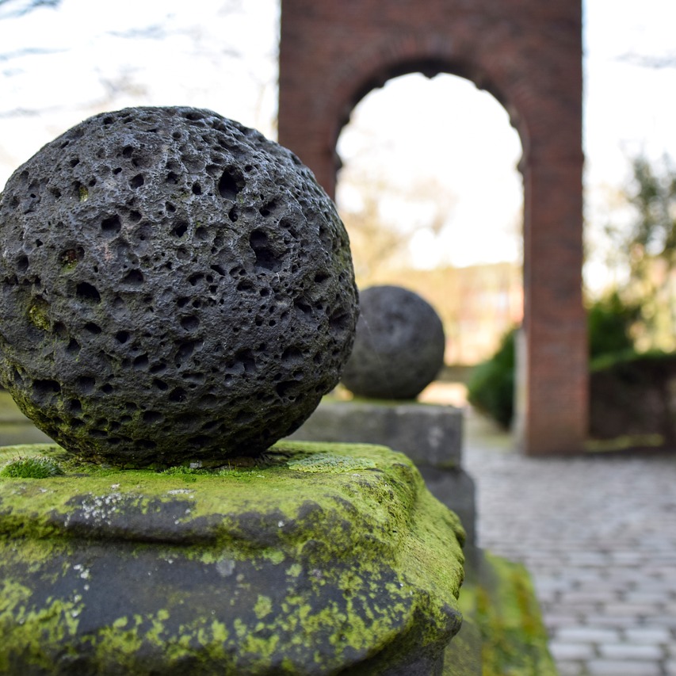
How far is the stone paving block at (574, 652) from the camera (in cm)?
367.0
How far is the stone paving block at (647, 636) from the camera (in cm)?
386.9
